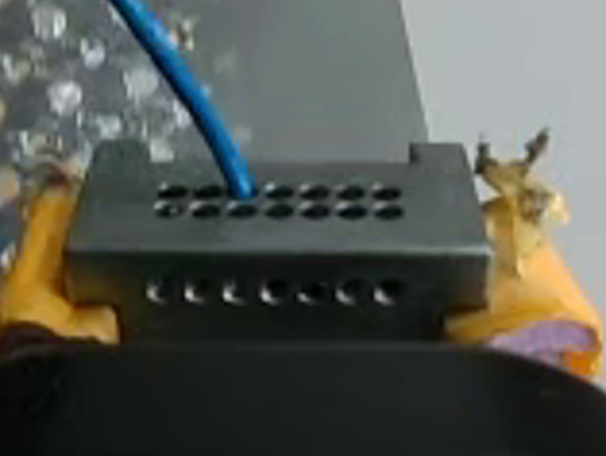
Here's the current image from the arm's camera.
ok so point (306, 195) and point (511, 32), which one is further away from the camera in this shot point (511, 32)
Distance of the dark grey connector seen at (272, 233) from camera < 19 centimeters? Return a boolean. true
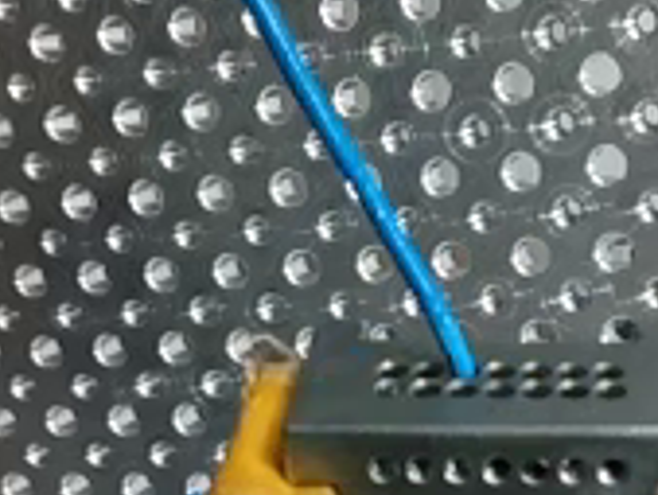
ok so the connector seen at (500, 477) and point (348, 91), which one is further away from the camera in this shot point (348, 91)
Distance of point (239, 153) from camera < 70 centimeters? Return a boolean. true
